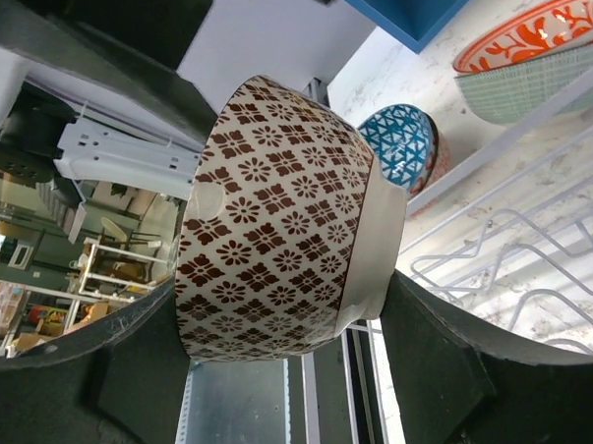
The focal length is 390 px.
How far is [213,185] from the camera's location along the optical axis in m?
0.10

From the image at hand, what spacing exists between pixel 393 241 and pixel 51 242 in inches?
196.30

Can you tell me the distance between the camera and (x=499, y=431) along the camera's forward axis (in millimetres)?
65

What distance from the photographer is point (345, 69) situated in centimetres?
64.2

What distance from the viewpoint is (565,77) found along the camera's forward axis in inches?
9.15

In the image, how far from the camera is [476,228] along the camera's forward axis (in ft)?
1.11

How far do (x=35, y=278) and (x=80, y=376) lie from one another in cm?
488.6

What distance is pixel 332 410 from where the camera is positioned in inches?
16.29

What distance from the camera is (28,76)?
2.322 ft

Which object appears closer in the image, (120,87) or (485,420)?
(485,420)

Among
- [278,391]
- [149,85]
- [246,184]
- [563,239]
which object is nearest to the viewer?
[246,184]

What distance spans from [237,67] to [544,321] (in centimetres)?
64.3

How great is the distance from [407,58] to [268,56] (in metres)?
0.29

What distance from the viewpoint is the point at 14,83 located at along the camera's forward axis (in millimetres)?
338

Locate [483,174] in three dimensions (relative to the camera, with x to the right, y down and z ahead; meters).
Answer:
(0.171, -0.044, 0.351)

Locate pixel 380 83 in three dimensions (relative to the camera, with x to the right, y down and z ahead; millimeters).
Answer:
(118, -195, 542)

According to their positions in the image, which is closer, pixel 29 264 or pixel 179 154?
pixel 179 154

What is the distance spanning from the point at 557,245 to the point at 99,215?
4.79m

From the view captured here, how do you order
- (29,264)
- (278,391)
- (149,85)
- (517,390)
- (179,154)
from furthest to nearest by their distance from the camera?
(29,264) > (278,391) > (179,154) > (149,85) > (517,390)

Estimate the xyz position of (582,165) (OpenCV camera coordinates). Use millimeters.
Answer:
(210, -42, 281)

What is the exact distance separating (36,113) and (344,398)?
1.521ft

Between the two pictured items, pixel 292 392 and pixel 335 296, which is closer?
pixel 335 296

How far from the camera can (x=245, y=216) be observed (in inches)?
4.19
